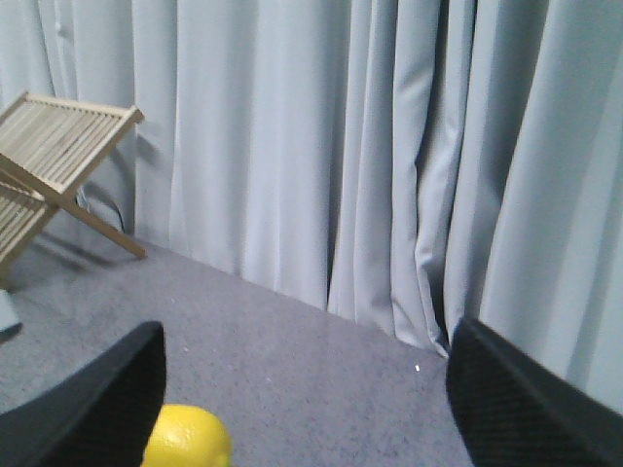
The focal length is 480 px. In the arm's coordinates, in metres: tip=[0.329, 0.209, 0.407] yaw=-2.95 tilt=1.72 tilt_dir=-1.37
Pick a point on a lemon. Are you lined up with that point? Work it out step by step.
Lemon: pixel (189, 435)
Going straight down, the gripper lands: below the picture
Error right in the picture ≈ -0.091 m
Error up in the picture ≈ 0.217 m
Picture right, in the arm's axes = (cos(yaw), sin(yaw)) = (cos(-2.95), sin(-2.95)) = (-0.982, -0.190)
Picture up, in the arm's axes = (-sin(yaw), cos(yaw)) = (0.190, -0.982)
Move = error right × picture right + error up × picture up = -0.091 × (-0.982, -0.190) + 0.217 × (0.190, -0.982) = (0.131, -0.196) m
New position = tip + move = (0.329, 0.209) + (0.131, -0.196) = (0.460, 0.013) m
Length of the move = √(0.131² + (-0.196)²) = 0.236 m
Lined up (within 0.02 m)? 0.236 ≥ 0.02, so no
